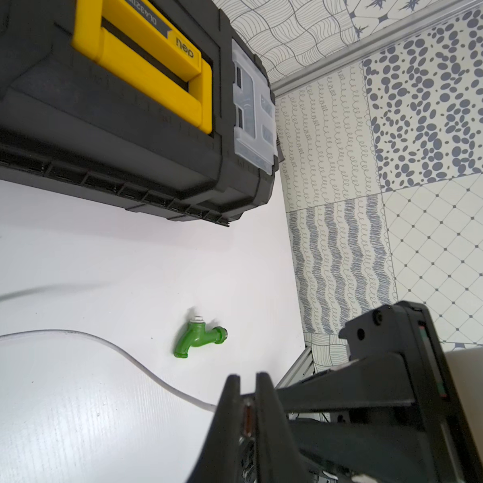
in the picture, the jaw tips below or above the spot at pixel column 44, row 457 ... above
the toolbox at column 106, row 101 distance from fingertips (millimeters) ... 171
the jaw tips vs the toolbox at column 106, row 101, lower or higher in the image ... lower
